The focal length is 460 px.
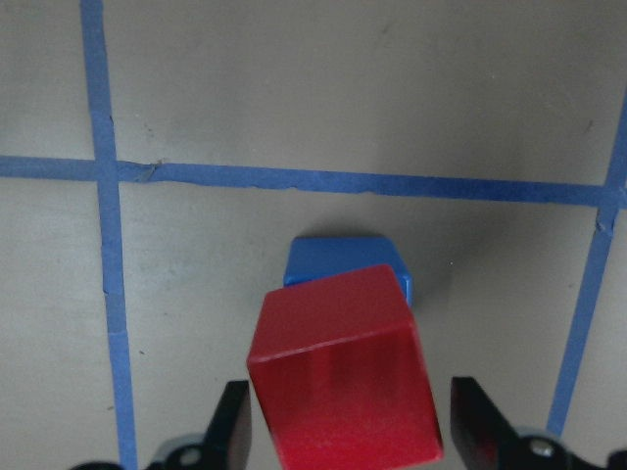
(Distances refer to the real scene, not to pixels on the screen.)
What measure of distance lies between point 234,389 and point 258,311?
8.7cm

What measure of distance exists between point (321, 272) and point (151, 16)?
0.13m

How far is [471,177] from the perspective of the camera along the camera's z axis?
0.21 metres

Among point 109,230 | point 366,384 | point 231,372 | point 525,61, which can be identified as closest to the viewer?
point 366,384

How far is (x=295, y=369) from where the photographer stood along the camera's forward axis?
130mm

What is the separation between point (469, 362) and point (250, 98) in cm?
17.3

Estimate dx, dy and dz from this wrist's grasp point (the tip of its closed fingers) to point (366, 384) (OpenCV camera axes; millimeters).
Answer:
(3, -16, -31)

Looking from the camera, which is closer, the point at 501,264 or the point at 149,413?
the point at 501,264

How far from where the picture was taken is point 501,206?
215 mm

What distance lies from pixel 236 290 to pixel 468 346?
0.12m

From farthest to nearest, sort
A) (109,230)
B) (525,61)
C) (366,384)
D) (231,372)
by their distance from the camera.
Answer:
(231,372), (109,230), (525,61), (366,384)

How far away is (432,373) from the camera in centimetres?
24.2

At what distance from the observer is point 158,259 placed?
0.22 m

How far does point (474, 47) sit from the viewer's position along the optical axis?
0.20 meters

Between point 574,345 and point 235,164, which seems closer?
point 235,164

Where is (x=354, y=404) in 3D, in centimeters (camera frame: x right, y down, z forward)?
(1.1, 4.9, 13.2)

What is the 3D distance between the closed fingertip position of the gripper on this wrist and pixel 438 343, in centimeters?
9.2

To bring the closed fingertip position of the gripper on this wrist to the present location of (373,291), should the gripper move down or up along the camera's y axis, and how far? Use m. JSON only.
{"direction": "up", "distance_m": 0.040}

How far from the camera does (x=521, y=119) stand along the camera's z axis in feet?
0.67

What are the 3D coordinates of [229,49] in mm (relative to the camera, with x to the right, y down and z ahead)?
(-37, -81, 196)

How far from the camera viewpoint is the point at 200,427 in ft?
0.83

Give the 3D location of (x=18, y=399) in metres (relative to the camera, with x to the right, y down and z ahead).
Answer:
(-0.163, 0.089, 0.248)

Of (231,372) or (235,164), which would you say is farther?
(231,372)

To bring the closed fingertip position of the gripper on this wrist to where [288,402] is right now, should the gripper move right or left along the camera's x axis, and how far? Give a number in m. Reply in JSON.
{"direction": "left", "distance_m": 0.020}

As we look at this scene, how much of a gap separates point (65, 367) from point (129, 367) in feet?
0.11

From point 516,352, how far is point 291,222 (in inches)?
5.38

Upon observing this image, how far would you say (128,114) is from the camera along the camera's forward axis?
204 mm
